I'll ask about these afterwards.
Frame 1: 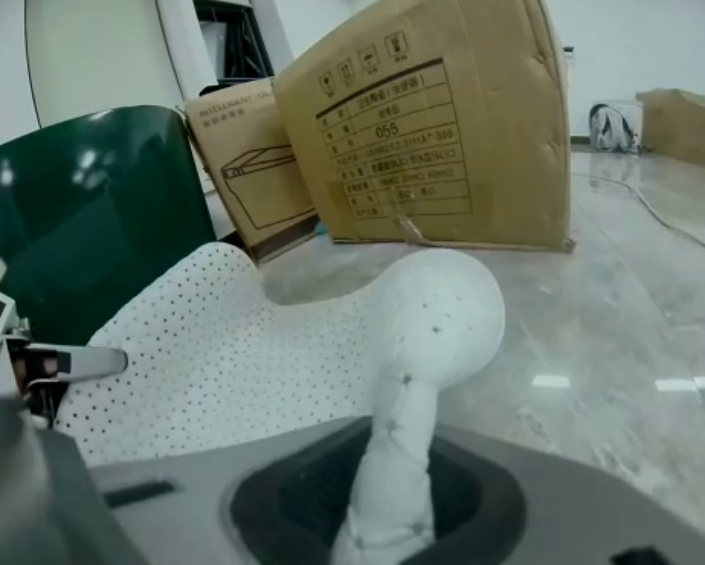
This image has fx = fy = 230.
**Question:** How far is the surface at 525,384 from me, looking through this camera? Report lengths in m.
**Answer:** 0.152

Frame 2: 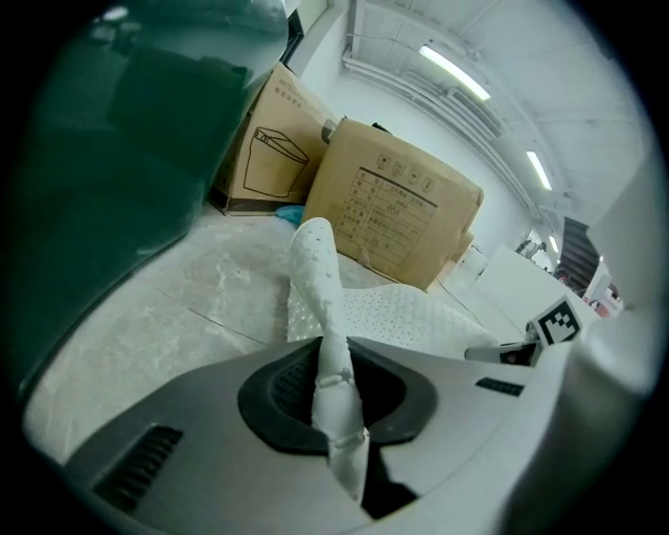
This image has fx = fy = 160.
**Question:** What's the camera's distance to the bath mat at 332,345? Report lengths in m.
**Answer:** 0.097

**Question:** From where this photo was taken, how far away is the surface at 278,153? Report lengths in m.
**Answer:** 0.507

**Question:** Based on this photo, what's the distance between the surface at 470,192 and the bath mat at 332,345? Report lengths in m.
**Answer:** 0.611

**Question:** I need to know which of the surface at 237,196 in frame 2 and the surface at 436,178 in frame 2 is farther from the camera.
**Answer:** surface at 237,196 in frame 2

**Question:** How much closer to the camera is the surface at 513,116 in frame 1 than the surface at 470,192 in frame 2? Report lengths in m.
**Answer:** 0.161

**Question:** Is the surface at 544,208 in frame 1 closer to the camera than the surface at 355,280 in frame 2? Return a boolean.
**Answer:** True

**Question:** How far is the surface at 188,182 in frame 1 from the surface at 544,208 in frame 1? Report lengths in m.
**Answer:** 0.767

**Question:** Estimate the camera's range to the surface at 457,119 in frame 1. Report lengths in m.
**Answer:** 0.280

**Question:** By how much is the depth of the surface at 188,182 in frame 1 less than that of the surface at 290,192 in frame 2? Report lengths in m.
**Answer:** 0.173

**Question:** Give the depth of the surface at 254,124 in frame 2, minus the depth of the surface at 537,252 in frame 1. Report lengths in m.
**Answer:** 0.061

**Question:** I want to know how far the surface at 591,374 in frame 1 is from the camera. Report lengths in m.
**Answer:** 0.126

